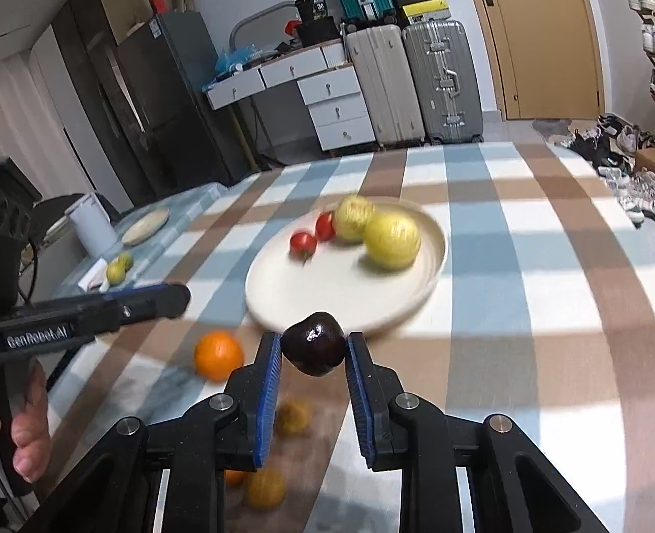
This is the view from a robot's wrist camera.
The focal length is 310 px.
depth of the surface at (177, 187)
Answer in cm. -> about 245.9 centimetres
Does the surface at (274, 194) appear closer to the camera than the surface at (356, 214) in this picture? -> no
Estimate the camera's range to the surface at (248, 247). Answer in cm. -> about 43.5 centimetres
In this picture, how far from the camera is the surface at (429, 19) (cm)? -> about 145.7 centimetres
which is nearer, the surface at (221, 147) or the surface at (99, 214) -> the surface at (99, 214)
How far are the surface at (99, 214) and the surface at (356, 214) from each other (cm)? -> about 115.4 centimetres
